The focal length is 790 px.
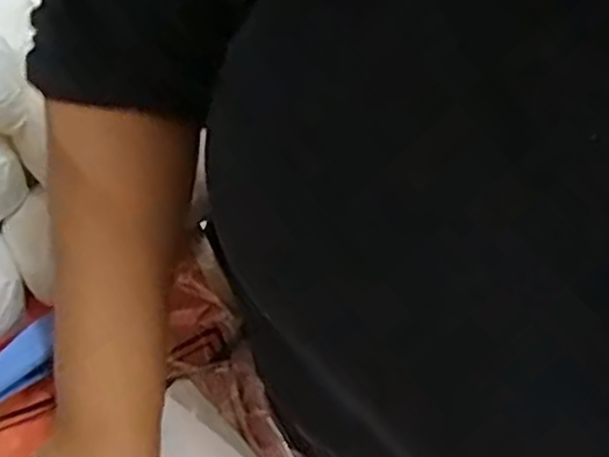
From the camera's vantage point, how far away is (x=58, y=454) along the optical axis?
36.6cm

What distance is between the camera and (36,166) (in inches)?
19.06

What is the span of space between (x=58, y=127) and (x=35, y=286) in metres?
0.158

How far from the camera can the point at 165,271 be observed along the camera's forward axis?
38.6 cm

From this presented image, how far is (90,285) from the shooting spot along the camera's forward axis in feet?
1.212

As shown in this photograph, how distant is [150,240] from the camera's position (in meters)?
0.375

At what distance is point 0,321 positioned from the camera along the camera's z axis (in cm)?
46.2

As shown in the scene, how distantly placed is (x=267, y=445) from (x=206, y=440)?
3.7 centimetres

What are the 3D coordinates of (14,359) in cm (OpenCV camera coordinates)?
(-17.1, 7.7, 44.9)

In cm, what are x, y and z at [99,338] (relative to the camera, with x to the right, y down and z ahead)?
(-10.0, 5.4, 37.3)

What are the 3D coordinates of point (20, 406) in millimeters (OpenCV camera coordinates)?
(-173, 108, 464)

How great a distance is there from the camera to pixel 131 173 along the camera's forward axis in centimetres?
36.2

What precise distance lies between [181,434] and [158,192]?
16.3 cm

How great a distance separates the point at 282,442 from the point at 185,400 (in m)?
0.063

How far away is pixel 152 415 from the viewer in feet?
1.258

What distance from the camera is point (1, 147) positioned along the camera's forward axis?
0.453 metres

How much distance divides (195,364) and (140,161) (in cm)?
16.1
